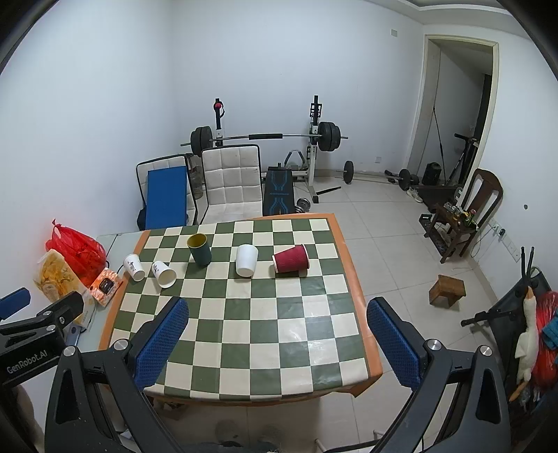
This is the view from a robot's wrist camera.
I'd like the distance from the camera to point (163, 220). Roughly 4ft.
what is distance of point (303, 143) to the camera Roughly 8ft.
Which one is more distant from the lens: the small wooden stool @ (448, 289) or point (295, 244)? The small wooden stool @ (448, 289).
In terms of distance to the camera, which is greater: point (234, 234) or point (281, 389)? Point (234, 234).
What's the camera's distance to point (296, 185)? Roughly 8ft.
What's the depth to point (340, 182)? Roughly 9ft.
